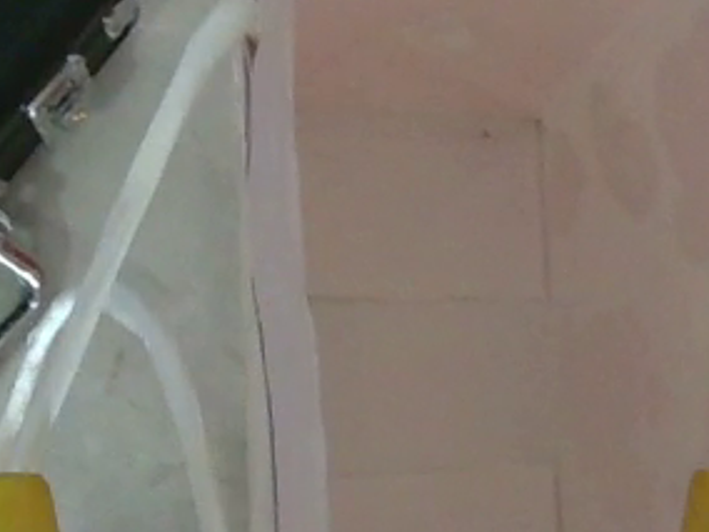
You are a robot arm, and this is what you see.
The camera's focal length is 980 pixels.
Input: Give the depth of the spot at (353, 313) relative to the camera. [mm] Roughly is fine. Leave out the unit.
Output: 372
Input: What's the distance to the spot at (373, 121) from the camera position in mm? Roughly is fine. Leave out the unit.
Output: 382
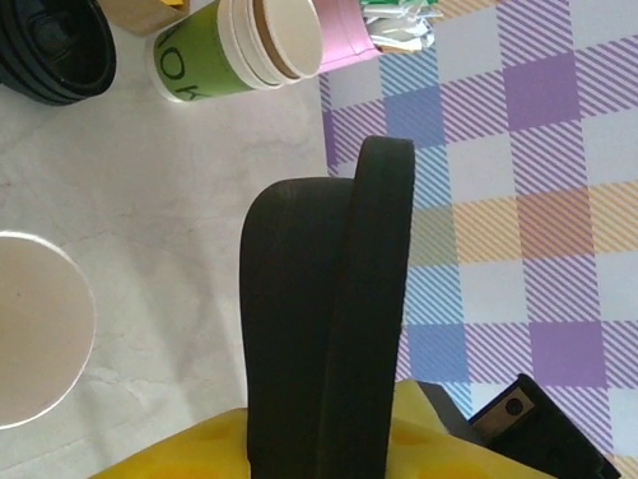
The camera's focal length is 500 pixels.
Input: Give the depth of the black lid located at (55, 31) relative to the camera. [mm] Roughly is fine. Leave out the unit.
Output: 344
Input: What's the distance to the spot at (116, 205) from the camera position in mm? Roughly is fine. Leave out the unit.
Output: 410
